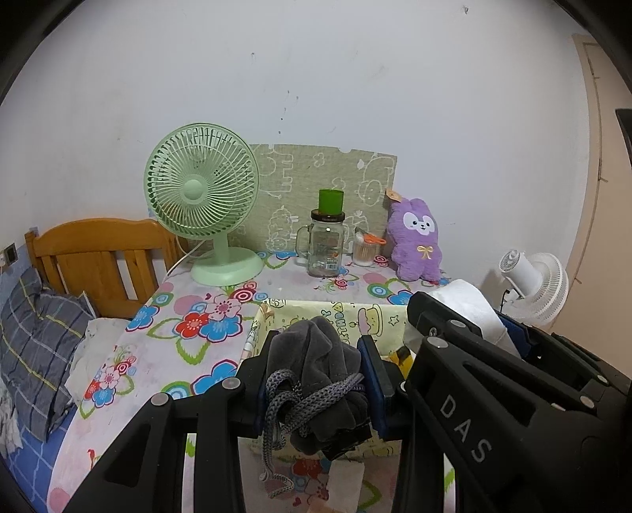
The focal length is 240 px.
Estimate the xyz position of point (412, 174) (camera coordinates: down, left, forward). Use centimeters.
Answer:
(-26.9, -25.0, 57.4)

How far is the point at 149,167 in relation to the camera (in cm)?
31.4

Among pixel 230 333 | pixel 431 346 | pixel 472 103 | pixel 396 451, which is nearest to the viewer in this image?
pixel 431 346

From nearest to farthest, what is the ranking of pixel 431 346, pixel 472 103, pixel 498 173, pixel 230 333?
pixel 431 346, pixel 230 333, pixel 472 103, pixel 498 173

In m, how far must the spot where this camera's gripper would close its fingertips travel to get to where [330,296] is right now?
0.342

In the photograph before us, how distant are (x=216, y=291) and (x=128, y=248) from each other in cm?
39.6

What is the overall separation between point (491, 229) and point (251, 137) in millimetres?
786

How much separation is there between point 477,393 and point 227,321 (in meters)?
0.392

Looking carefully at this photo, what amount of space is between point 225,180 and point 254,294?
0.220 metres

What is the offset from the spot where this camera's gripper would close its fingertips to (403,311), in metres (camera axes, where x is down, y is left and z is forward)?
(0.009, -0.103, 0.151)

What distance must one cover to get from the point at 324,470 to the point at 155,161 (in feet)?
1.632

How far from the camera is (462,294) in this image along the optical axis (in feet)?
0.373

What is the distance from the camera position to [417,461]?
4.4 cm

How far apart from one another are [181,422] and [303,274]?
1.592 ft

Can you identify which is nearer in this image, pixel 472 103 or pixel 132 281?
pixel 472 103

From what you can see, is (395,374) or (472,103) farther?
(472,103)

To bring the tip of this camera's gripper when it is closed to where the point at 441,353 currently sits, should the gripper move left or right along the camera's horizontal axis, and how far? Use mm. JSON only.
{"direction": "right", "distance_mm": 34}

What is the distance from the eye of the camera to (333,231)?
48.8 centimetres

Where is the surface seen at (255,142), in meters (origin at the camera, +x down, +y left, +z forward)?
(-0.322, 0.152, 0.511)

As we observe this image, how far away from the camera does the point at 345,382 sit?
3.17 inches

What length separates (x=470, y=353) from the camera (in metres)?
0.066

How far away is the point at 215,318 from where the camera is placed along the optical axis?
0.385 meters

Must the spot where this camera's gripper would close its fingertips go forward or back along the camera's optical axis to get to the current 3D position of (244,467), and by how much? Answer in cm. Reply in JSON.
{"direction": "forward", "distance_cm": 4.8}

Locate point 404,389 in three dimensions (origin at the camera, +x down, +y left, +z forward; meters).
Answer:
(0.036, -0.027, 0.068)

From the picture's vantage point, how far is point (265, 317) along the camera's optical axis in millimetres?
264

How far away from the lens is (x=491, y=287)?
0.780 m

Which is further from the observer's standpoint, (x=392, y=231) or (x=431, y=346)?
(x=392, y=231)
